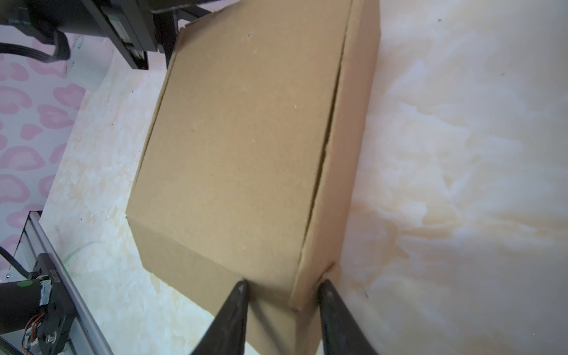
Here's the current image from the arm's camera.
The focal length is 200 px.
Question: please estimate depth for the box at (245, 138)
Options: 10.5 centimetres | 7.2 centimetres | 3.4 centimetres | 4.9 centimetres
Answer: 10.5 centimetres

Question: Check: the spot at pixel (507, 23) nearer than 23 centimetres to camera?
Options: No | Yes
Answer: Yes

Question: I want to know how far the spot at pixel (127, 274) is from the camera.
Options: 14.5 centimetres | 22.7 centimetres | 9.3 centimetres | 5.9 centimetres
Answer: 22.7 centimetres

Question: Give me the range from the camera to the spot at pixel (337, 129).
Options: 8.7 centimetres | 12.5 centimetres | 18.0 centimetres
Answer: 8.7 centimetres

Question: For this image, determine the depth of the spot at pixel (179, 90).
Options: 14.5 centimetres | 30.4 centimetres
Answer: 14.5 centimetres

